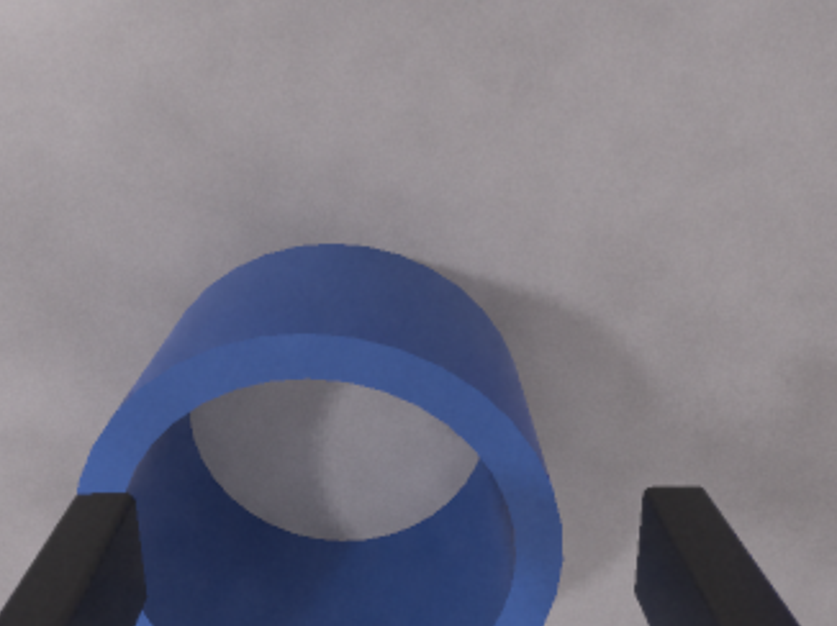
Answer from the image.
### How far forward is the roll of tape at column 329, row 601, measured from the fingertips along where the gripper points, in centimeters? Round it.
6 centimeters in the pointing direction.

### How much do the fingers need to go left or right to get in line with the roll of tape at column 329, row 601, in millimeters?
Around 13 millimeters to the left.

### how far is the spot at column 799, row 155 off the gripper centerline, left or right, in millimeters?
Close to 91 millimeters to the right.

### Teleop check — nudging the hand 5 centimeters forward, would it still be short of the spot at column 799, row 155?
yep

